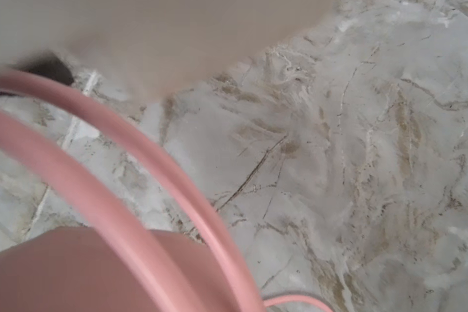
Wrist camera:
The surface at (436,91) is 0.0 cm above the floor.
